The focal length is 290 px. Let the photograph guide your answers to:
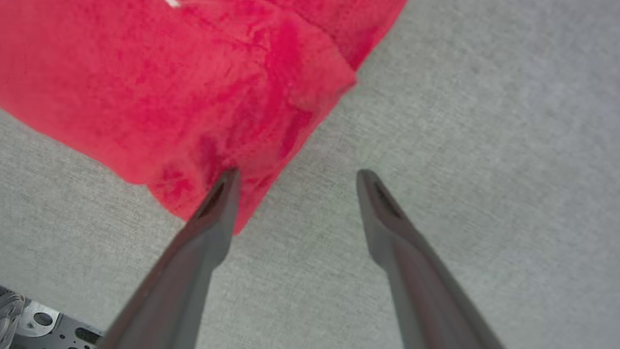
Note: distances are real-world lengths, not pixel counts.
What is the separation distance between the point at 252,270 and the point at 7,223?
4.80 inches

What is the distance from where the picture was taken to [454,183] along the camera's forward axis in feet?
0.44

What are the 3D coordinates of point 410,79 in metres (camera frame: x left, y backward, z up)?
(-0.039, -0.115, 0.037)

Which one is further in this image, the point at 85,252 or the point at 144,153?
the point at 85,252

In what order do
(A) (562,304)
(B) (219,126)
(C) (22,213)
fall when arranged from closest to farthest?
1. (B) (219,126)
2. (C) (22,213)
3. (A) (562,304)

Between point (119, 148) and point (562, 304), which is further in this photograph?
point (562, 304)

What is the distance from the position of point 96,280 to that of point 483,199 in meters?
0.20

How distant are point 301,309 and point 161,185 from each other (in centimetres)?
9.7

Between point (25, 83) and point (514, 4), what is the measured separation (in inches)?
7.23

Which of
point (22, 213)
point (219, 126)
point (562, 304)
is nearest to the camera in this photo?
point (219, 126)

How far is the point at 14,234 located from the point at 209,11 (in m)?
0.15

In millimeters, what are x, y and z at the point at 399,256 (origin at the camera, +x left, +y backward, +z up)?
(-23, -77, -21)

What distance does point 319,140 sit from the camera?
4.73 inches

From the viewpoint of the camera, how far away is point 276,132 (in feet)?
0.35

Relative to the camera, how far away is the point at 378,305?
158 mm

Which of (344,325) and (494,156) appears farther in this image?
(344,325)

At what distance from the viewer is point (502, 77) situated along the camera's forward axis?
0.389ft

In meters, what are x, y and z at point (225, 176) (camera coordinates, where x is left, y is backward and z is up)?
(0.029, -0.100, -0.001)

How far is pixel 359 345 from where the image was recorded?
0.17m

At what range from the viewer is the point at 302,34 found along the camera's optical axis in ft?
0.31

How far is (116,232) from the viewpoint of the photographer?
0.435 ft

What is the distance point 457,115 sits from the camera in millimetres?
122

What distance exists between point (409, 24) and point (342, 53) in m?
0.03
